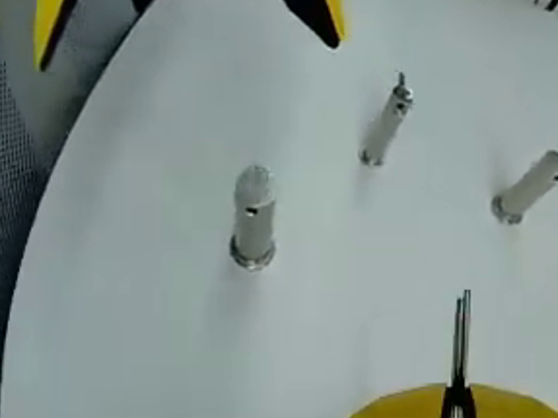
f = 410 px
> I wonder if point column 465, row 109 is further away from the camera than point column 310, row 162.
yes
> What's the z-distance of point column 224, row 245 from the camera? Reply in plain English.
23.4 cm or so.
> How far does point column 331, row 18 lie from the point of view of this shot? Reply in plain English.
It's 17.6 cm away.
> Point column 397, row 405 is how far from the camera? Reply in plain English.
Its depth is about 9.4 cm.
> Where along the depth axis is point column 516, row 286, counting from the camera? Reply in plain English.
Around 23.6 cm.
